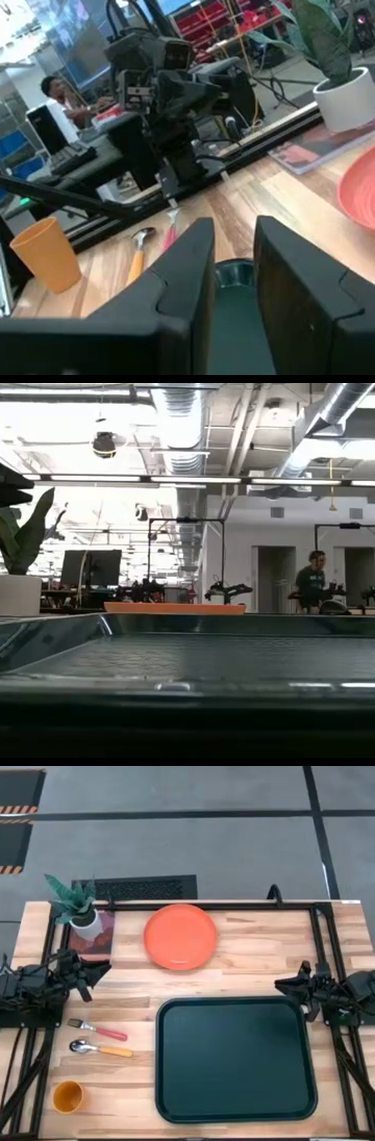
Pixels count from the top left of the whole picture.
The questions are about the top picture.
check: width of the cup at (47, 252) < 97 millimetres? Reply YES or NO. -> YES
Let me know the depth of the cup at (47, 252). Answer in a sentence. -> The cup at (47, 252) is at a depth of 60.5 centimetres.
